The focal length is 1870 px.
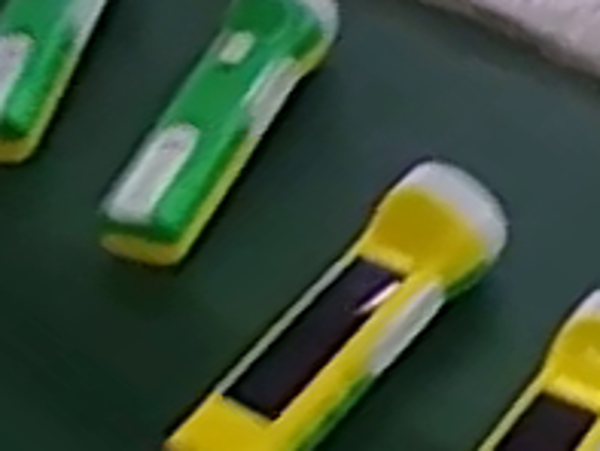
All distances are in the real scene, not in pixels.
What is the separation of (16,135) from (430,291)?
24.0 centimetres

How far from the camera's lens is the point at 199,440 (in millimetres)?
729

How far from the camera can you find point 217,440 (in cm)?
72.4

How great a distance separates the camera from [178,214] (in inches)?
33.43

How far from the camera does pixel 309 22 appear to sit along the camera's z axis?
92.0 cm

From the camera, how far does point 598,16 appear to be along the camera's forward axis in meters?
0.947

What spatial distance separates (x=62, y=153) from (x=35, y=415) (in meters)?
0.139

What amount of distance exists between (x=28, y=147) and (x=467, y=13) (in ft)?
0.793

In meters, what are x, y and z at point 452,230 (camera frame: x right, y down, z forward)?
(0.066, 0.002, 0.815)

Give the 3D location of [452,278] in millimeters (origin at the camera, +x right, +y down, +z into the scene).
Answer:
(64, 22, 785)

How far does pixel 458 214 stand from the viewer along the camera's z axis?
809 millimetres

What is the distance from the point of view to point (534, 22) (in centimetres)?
95.5

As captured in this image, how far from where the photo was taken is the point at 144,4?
0.957 meters

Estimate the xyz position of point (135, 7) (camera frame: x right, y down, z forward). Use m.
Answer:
(-0.083, -0.111, 0.963)

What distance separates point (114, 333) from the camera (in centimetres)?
93.7
